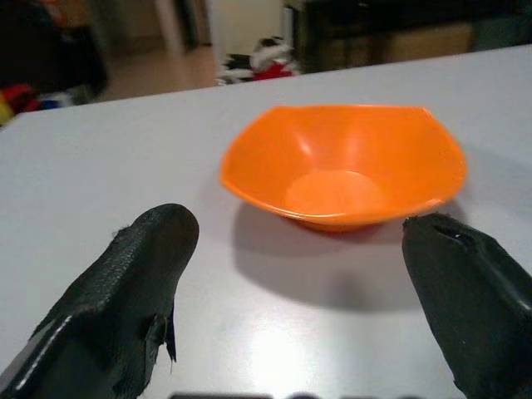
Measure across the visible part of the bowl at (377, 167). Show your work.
True size ≈ 19.1 cm
Edge pixels: (220, 167), (466, 167)
Size in pixels = 466 - 220 = 246 px
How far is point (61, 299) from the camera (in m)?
0.061
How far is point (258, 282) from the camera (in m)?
0.269
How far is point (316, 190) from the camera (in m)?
0.333
